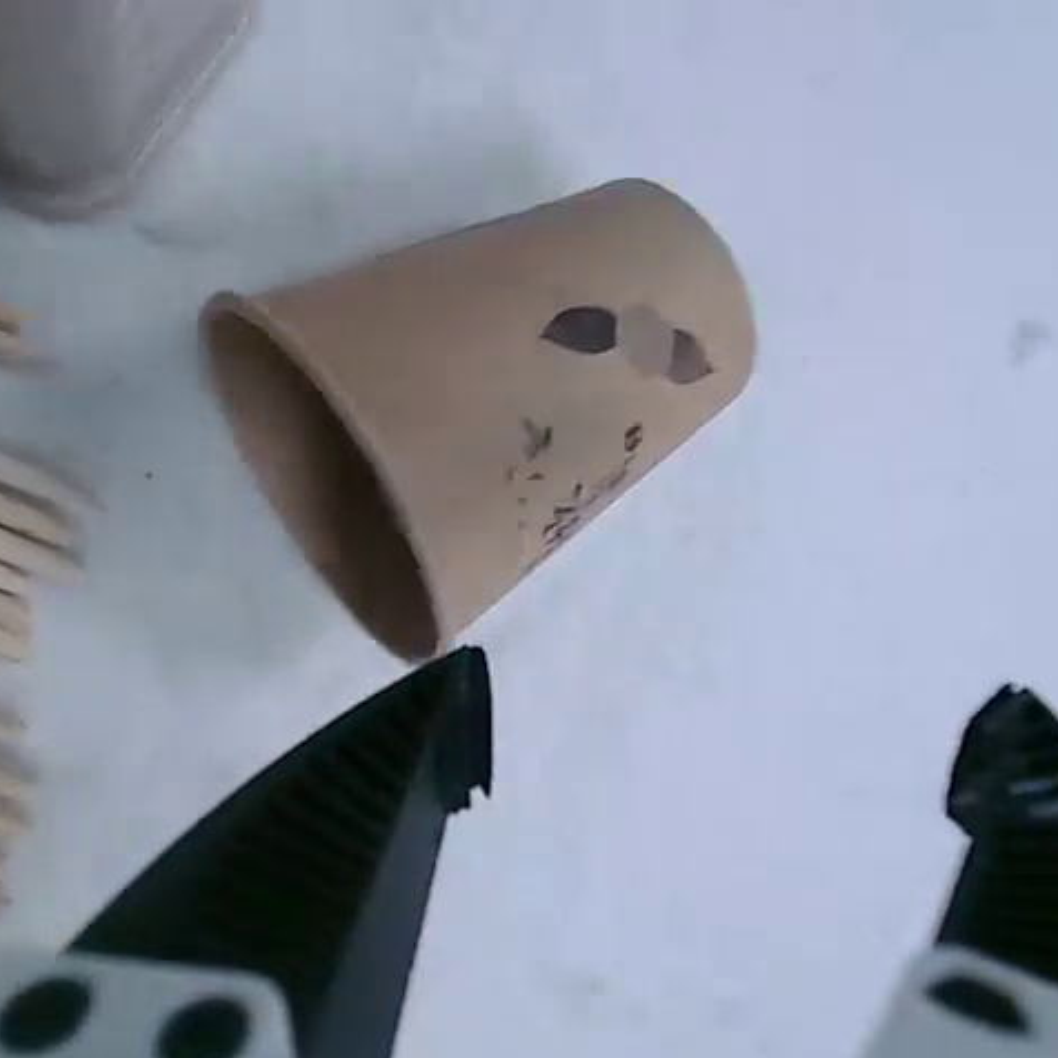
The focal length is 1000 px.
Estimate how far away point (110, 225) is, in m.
0.196
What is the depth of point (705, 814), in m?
0.246
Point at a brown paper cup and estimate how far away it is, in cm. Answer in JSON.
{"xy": [445, 401], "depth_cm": 14.5}
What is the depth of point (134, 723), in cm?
19.9
